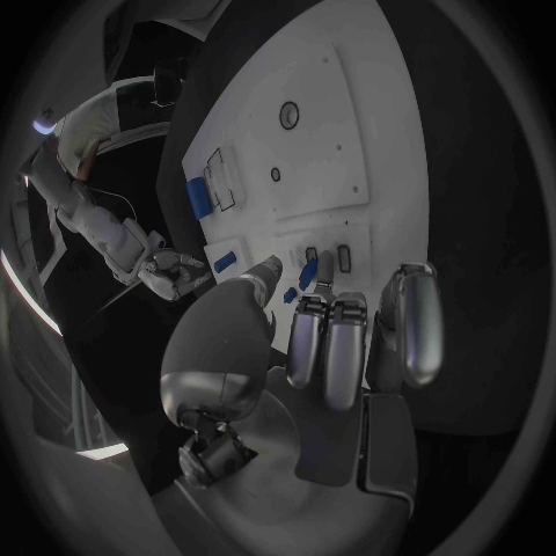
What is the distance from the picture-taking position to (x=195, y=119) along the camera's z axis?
203mm

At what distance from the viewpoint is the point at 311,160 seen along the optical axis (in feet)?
0.40

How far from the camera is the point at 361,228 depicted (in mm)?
121

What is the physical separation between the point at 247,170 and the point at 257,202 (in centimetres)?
3.6

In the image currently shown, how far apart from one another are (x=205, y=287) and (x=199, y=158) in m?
0.34

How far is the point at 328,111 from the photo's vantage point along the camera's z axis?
0.309 ft

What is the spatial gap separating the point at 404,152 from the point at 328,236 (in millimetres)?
92

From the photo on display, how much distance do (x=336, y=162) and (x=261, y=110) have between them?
92 mm

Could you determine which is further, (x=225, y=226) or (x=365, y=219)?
(x=225, y=226)

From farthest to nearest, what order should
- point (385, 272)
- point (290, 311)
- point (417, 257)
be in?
point (290, 311) → point (385, 272) → point (417, 257)

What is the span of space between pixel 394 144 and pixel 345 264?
9.7 cm

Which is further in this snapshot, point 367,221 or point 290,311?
point 290,311

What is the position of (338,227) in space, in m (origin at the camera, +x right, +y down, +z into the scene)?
(0.054, -0.038, 0.135)

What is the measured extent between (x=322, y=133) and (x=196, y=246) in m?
0.39

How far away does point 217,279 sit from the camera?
341 mm

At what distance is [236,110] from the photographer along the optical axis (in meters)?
0.15

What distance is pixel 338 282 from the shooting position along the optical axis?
0.16 m

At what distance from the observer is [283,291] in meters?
0.23

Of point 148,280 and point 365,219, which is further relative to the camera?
point 148,280

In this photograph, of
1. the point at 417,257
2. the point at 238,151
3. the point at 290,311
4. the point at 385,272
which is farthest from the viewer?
the point at 290,311

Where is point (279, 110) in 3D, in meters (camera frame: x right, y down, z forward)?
(-0.001, -0.128, 0.116)

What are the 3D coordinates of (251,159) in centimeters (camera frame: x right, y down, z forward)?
(-3.4, -11.6, 16.7)

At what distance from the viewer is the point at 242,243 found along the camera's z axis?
9.23 inches
